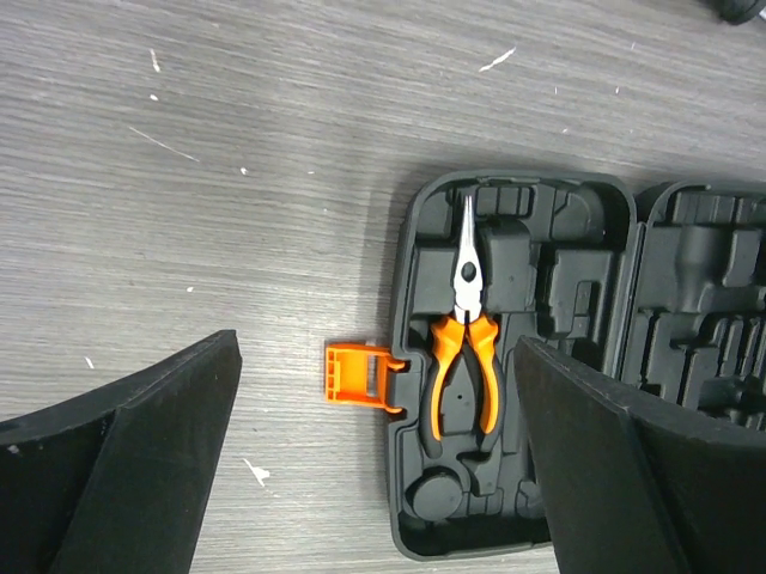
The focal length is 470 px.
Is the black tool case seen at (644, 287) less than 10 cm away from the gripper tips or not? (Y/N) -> N
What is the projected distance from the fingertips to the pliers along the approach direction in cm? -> 7.4 cm
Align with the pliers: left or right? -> Right
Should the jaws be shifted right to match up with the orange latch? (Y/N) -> N
